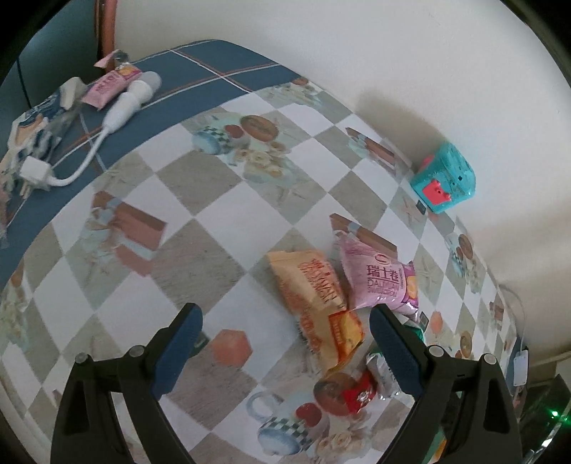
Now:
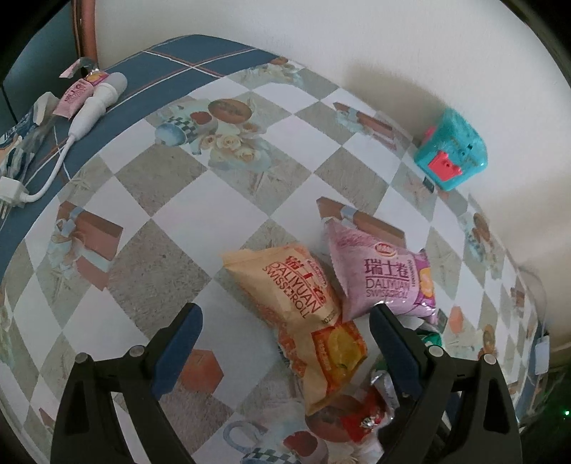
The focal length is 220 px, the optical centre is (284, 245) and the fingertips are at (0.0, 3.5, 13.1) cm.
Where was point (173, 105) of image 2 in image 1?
[208, 114]
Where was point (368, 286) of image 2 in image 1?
[369, 284]
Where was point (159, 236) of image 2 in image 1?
[201, 233]
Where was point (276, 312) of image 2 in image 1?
[304, 299]
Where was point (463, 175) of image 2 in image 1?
[452, 201]
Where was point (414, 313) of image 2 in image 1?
[401, 310]
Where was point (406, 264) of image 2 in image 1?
[397, 271]
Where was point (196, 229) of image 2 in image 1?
[234, 231]
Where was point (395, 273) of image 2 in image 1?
[389, 277]
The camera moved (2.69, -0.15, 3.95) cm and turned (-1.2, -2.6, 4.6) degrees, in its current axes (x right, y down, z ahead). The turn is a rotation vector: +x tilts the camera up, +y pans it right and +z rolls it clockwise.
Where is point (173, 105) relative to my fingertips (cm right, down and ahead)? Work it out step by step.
In image 1: (208, 114)
Lens distortion: too large to triangulate
Depth by eye ≈ 18.5 cm
Right of the camera ≈ -12.4 cm
Down from the camera ≈ -15.6 cm
Offset = (right, down, depth) - fingertips = (-12.4, -15.6, 18.5) - (0.0, 3.5, 13.1) = (-12.4, -19.1, 5.4) cm
Between the fingers? no
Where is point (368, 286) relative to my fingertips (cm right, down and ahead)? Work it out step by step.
In image 1: (369, 284)
Lens distortion: too large to triangulate
Depth by eye ≈ 11.5 cm
Right of the camera ≈ 4.7 cm
Down from the camera ≈ 2.3 cm
Offset = (right, down, depth) - fingertips = (4.7, 2.3, 11.5) - (0.0, 3.5, 13.1) = (4.7, -1.2, -1.6) cm
Between the fingers? maybe
